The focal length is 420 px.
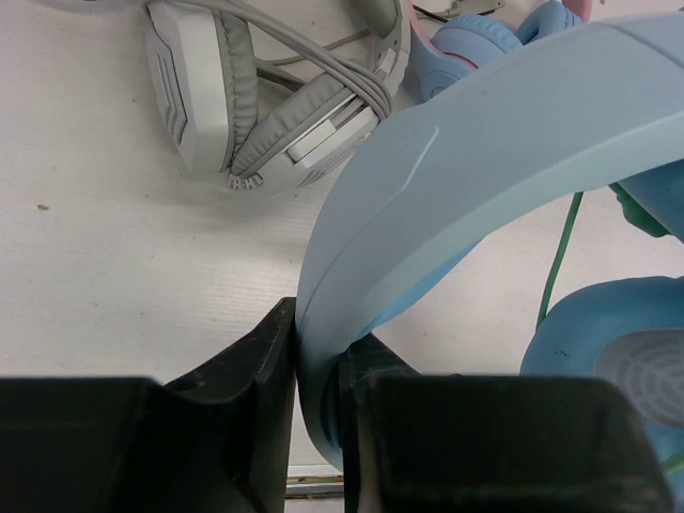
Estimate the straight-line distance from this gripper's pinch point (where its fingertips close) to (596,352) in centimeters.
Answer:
12.2

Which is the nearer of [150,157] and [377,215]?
[377,215]

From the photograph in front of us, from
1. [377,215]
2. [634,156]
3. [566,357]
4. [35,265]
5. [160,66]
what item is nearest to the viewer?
[634,156]

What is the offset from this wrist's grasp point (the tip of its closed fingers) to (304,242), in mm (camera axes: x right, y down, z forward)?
(-20, -33, 210)

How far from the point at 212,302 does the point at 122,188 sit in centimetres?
11.2

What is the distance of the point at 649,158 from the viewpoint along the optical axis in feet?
0.21

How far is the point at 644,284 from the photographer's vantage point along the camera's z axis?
175 mm

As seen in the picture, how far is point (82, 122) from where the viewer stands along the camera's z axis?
11.81 inches

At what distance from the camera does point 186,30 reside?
0.23 m

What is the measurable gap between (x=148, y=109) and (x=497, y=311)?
36.6cm

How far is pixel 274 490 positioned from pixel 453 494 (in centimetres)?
6.9

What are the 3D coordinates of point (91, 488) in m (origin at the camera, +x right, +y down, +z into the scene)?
(-0.018, 0.017, 0.030)

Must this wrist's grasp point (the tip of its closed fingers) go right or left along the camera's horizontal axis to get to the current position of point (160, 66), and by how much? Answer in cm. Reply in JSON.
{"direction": "left", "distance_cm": 9.7}

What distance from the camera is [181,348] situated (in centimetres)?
34.5

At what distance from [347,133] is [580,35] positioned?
0.19 meters

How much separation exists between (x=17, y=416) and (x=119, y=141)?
323mm

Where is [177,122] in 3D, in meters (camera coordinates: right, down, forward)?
(-0.094, -0.083, 0.252)

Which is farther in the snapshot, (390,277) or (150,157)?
(150,157)

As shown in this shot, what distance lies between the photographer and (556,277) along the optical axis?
17.42 inches

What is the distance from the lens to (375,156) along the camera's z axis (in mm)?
93

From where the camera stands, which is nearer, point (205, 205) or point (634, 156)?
point (634, 156)

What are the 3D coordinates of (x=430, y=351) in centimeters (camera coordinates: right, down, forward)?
(9.5, 8.9, 41.2)

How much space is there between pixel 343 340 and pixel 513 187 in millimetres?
51

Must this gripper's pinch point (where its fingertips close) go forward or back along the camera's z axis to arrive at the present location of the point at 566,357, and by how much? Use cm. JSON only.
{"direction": "forward", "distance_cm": 3.0}

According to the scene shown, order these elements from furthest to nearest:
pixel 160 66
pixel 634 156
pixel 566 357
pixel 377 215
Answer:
pixel 160 66 > pixel 566 357 > pixel 377 215 > pixel 634 156

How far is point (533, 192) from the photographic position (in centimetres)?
6.7

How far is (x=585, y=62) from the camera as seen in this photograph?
0.237 ft
